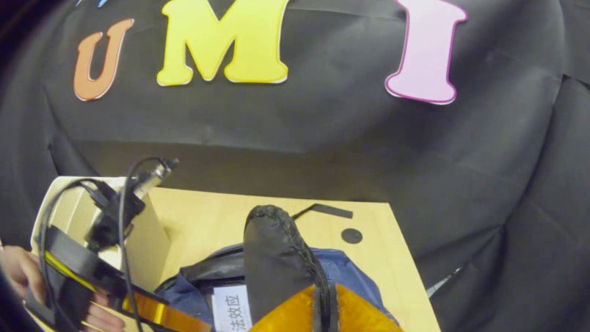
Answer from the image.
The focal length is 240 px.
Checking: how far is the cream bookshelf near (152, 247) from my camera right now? 0.416 m.
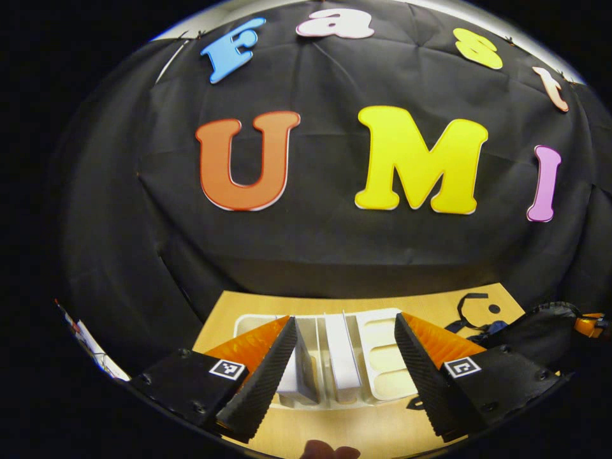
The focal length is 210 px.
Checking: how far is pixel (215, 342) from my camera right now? 0.411 m.
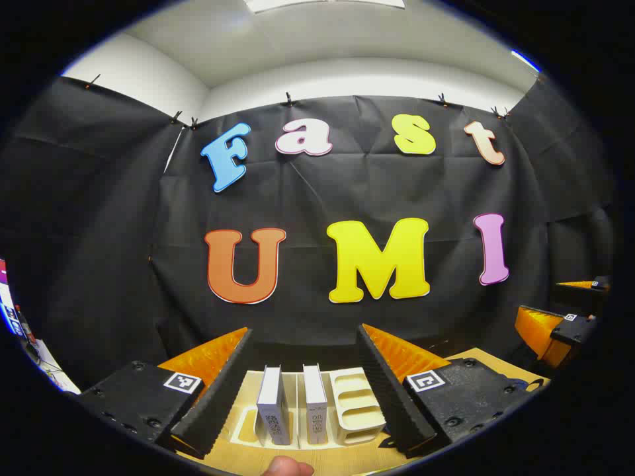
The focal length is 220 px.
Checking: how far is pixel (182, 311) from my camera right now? 0.588 m.
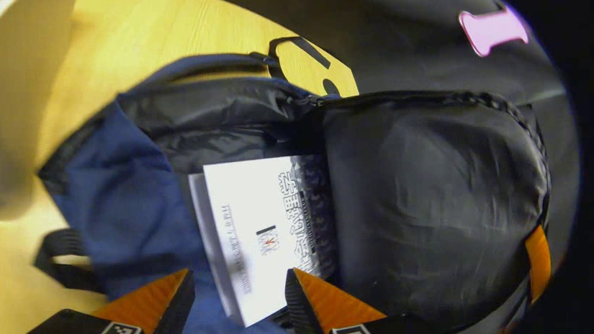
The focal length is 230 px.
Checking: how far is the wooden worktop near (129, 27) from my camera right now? 0.164 m.
